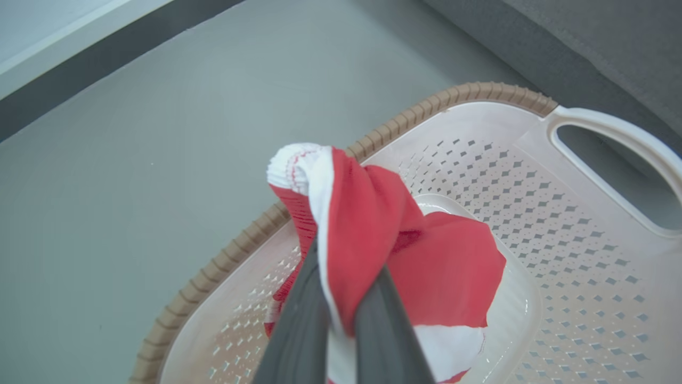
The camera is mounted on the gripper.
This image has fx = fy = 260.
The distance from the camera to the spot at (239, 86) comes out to 34.0 cm.
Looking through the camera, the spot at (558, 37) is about 23.7 cm away.
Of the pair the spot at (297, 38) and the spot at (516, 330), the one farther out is the spot at (297, 38).
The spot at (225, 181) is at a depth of 30.5 cm.
